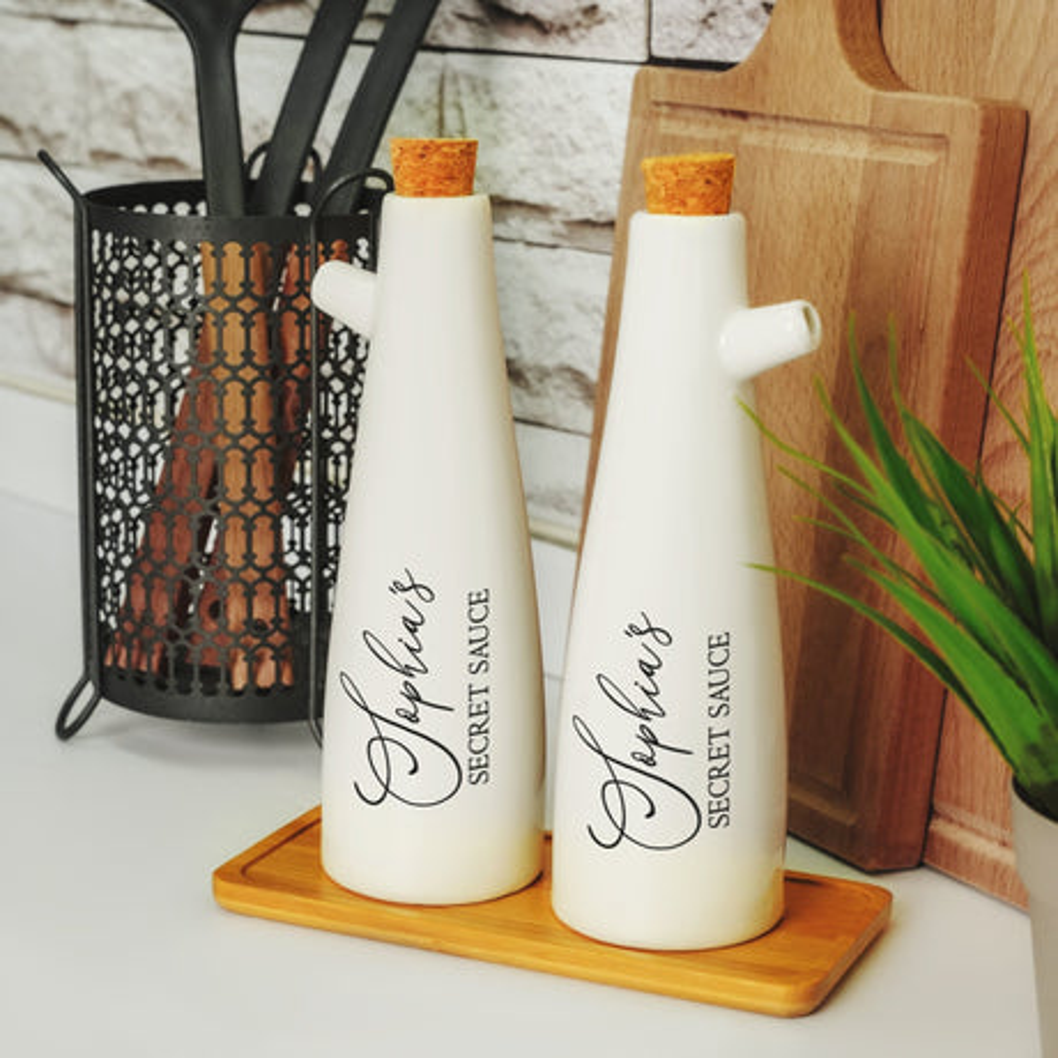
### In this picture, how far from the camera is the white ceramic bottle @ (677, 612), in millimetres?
773

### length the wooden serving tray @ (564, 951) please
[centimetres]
19.3

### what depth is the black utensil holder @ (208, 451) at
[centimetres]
94.7

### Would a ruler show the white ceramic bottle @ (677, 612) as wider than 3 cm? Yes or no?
yes

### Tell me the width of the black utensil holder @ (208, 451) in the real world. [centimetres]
9.5

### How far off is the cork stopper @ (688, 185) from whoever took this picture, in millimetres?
756

